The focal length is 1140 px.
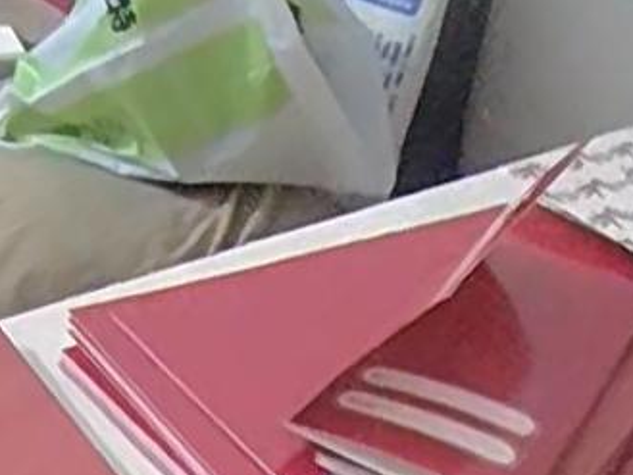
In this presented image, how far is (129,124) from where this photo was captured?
873 mm

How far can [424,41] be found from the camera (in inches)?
35.61

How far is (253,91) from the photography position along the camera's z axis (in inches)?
31.48

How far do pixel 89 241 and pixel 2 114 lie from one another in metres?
0.20

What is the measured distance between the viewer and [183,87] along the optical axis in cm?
84.0

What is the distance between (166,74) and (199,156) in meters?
0.07

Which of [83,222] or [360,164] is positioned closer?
[83,222]

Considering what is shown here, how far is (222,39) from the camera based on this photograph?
31.16 inches

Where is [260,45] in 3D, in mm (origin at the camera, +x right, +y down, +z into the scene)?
(-38, -132, 782)

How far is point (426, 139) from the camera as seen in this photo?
38.27 inches

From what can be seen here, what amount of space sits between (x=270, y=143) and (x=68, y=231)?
17.3 cm

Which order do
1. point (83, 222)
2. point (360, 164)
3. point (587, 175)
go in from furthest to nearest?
1. point (360, 164)
2. point (83, 222)
3. point (587, 175)

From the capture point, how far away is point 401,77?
0.90 metres

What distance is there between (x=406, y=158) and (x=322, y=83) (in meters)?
0.15

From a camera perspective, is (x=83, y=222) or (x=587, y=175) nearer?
(x=587, y=175)

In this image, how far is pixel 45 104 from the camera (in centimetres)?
87.3

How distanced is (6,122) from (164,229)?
0.19m

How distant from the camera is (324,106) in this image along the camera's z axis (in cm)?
86.7

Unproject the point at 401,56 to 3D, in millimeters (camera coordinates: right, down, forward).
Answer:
(65, -141, 898)

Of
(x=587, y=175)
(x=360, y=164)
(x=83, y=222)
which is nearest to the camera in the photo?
(x=587, y=175)

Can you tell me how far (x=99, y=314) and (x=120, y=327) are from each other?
15 millimetres

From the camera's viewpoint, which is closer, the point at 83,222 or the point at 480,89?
the point at 83,222

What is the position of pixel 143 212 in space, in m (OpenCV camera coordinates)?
(-0.123, -0.018, 0.805)
